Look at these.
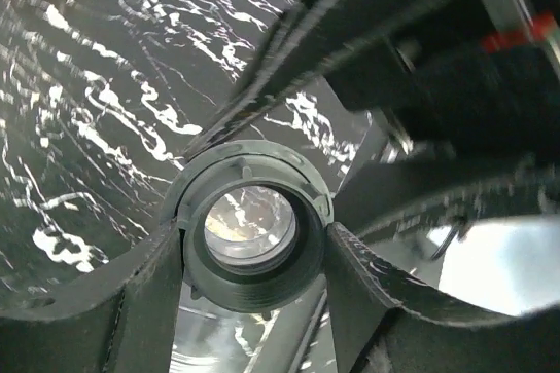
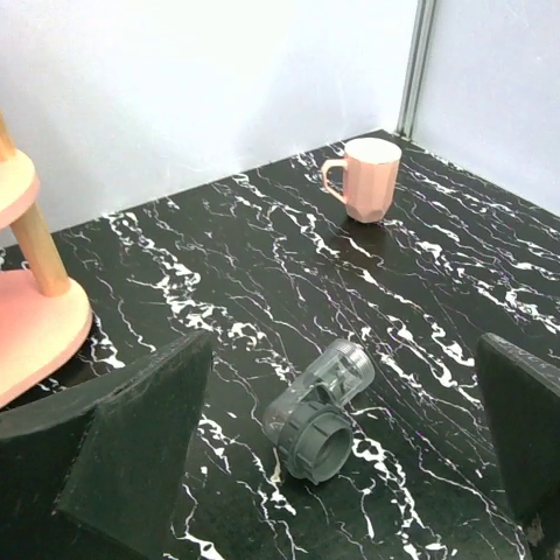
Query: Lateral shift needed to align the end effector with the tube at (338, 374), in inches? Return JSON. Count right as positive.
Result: {"right_in": -0.3}
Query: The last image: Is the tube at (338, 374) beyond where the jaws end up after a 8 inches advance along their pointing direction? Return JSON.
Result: {"result": false}
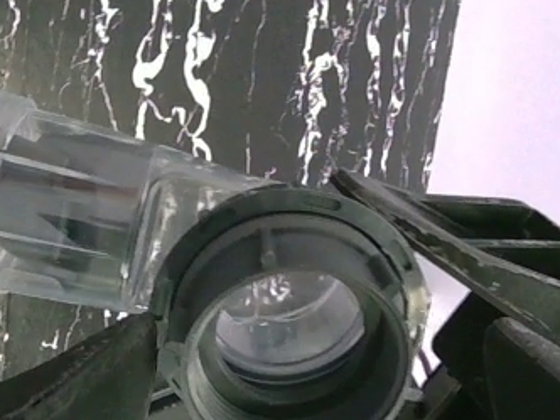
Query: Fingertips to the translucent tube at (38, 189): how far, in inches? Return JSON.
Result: {"result_in": 3.1}
